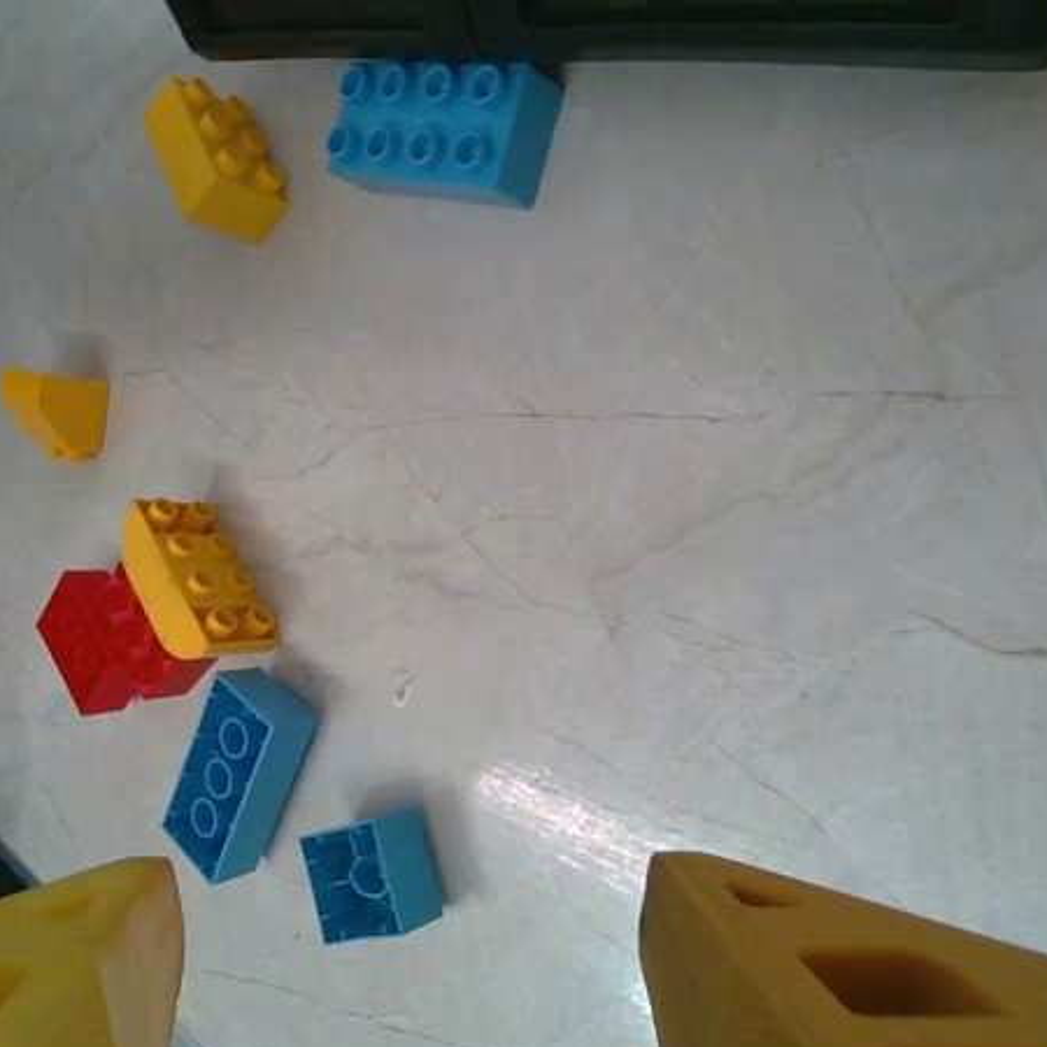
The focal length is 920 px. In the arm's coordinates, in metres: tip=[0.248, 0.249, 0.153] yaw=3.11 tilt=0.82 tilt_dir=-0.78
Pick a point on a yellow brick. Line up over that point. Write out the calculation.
Yellow brick: at (210, 140)
Going straight down, the gripper lands at: (800, 746)
Gap right in the picture: about -0.163 m
Gap up in the picture: about 0.185 m
Picture right, in the arm's axes = (cos(yaw), sin(yaw)) = (cos(3.11), sin(3.11)) = (-1.000, 0.032)
Picture up, in the arm's axes = (-sin(yaw), cos(yaw)) = (-0.032, -1.000)
Move = gap right * picture right + gap up * picture up = -0.163 * (-1.000, 0.032) + 0.185 * (-0.032, -1.000) = (0.157, -0.190) m
New position = tip + move = (0.248, 0.249) + (0.157, -0.190) = (0.405, 0.059) m
Length of the move = sqrt(0.157^2 + (-0.190)^2) = 0.246 m
Lined up to begin with (within 0.02 m)? 0.246 >= 0.02, so no
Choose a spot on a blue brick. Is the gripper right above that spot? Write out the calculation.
Blue brick: at (252, 738)
Going straight down, the gripper lands at: (800, 746)
Gap right in the picture: about -0.160 m
Gap up in the picture: about -0.007 m
Picture right, in the arm's axes = (cos(yaw), sin(yaw)) = (cos(3.11), sin(3.11)) = (-1.000, 0.032)
Picture up, in the arm's axes = (-sin(yaw), cos(yaw)) = (-0.032, -1.000)
Move = gap right * picture right + gap up * picture up = -0.160 * (-1.000, 0.032) + (-0.007) * (-0.032, -1.000) = (0.160, 0.002) m
New position = tip + move = (0.248, 0.249) + (0.160, 0.002) = (0.408, 0.251) m
Length of the move = sqrt(0.160^2 + 0.002^2) = 0.160 m
Lined up (within 0.02 m)? 0.160 >= 0.02, so no
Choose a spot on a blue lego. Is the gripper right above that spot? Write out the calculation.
Blue lego: at (433, 129)
Going straight down, the gripper lands at: (800, 746)
Gap right in the picture: about -0.080 m
Gap up in the picture: about 0.162 m
Picture right, in the arm's axes = (cos(yaw), sin(yaw)) = (cos(3.11), sin(3.11)) = (-1.000, 0.032)
Picture up, in the arm's axes = (-sin(yaw), cos(yaw)) = (-0.032, -1.000)
Move = gap right * picture right + gap up * picture up = -0.080 * (-1.000, 0.032) + 0.162 * (-0.032, -1.000) = (0.075, -0.165) m
New position = tip + move = (0.248, 0.249) + (0.075, -0.165) = (0.323, 0.084) m
Length of the move = sqrt(0.075^2 + (-0.165)^2) = 0.181 m
Lined up (within 0.02 m)? 0.181 >= 0.02, so no
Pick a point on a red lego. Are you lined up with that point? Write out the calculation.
Red lego: at (112, 661)
Going straight down, the gripper lands at: (800, 746)
Gap right in the picture: about -0.232 m
Gap up in the picture: about 0.016 m
Picture right, in the arm's axes = (cos(yaw), sin(yaw)) = (cos(3.11), sin(3.11)) = (-1.000, 0.032)
Picture up, in the arm's axes = (-sin(yaw), cos(yaw)) = (-0.032, -1.000)
Move = gap right * picture right + gap up * picture up = -0.232 * (-1.000, 0.032) + 0.016 * (-0.032, -1.000) = (0.231, -0.023) m
New position = tip + move = (0.248, 0.249) + (0.231, -0.023) = (0.479, 0.226) m
Length of the move = sqrt(0.231^2 + (-0.023)^2) = 0.232 m
Lined up (within 0.02 m)? 0.232 >= 0.02, so no
